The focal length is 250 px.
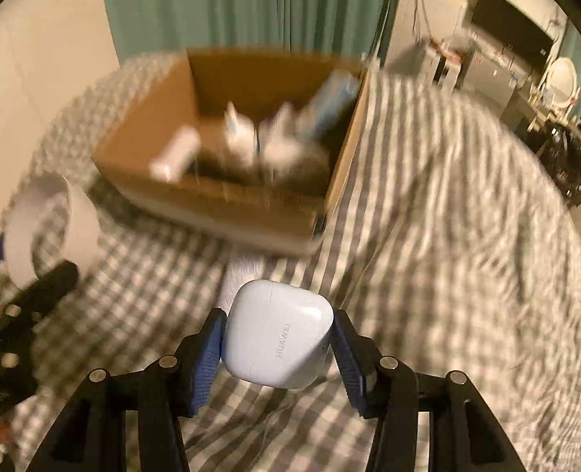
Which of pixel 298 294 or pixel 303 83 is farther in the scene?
pixel 303 83

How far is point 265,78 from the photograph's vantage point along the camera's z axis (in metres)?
0.258

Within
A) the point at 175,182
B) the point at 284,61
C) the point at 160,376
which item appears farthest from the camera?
the point at 284,61

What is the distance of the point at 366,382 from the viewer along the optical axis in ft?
0.221

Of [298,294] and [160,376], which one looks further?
[298,294]

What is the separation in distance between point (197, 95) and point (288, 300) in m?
0.322

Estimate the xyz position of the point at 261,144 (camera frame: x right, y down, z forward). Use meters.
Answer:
(-0.027, -0.092, 0.233)

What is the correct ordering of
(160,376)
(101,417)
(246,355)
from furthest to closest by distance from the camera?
(246,355) > (160,376) > (101,417)

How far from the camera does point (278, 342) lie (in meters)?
0.099

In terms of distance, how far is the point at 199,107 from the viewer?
1.009 feet

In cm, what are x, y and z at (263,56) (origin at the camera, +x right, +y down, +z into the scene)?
(-2.7, -21.1, 23.1)

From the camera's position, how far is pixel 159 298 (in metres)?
0.216

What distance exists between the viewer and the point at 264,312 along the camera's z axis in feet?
0.331

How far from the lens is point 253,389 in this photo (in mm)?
181

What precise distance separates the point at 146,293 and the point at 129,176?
4.70 inches

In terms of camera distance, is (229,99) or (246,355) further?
(229,99)

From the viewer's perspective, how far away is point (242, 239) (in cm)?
22.6

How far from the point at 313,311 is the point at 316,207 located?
0.073 meters

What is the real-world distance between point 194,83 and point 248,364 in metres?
0.341

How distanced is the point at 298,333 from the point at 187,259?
175mm

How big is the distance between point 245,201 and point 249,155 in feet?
0.278

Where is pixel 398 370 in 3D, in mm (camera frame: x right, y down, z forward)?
(38, 45, 69)

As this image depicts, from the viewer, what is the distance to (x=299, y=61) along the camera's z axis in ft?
0.759
